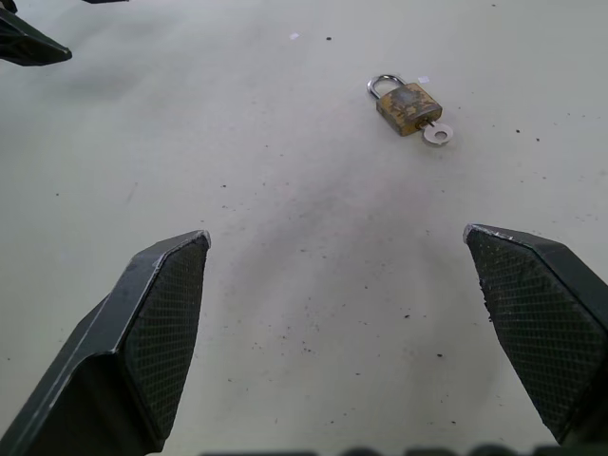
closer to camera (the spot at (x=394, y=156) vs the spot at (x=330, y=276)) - the spot at (x=330, y=276)
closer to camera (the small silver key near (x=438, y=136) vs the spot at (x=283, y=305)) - the spot at (x=283, y=305)
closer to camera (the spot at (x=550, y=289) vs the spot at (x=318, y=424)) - the spot at (x=550, y=289)
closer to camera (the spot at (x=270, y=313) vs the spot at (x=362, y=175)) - the spot at (x=270, y=313)
